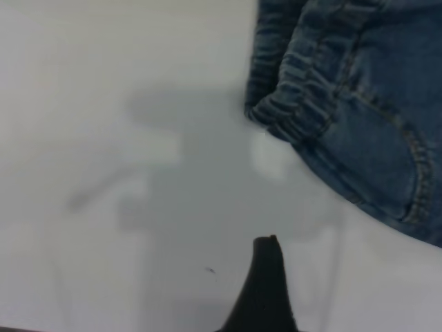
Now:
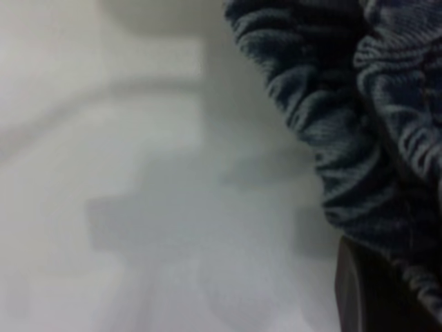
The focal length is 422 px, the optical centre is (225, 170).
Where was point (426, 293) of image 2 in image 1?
on the gripper
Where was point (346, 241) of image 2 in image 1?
on the gripper
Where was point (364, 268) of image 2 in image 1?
on the gripper
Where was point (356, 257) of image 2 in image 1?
on the gripper
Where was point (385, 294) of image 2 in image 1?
on the gripper
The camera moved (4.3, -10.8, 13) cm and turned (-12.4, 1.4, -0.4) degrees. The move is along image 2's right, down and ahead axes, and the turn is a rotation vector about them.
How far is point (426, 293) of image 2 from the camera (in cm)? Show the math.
In image 1: it moves with the camera, so can't triangulate
Depth ≈ 9.5 cm
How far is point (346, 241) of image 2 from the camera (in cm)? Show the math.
In image 1: it moves with the camera, so can't triangulate
Depth ≈ 12.1 cm
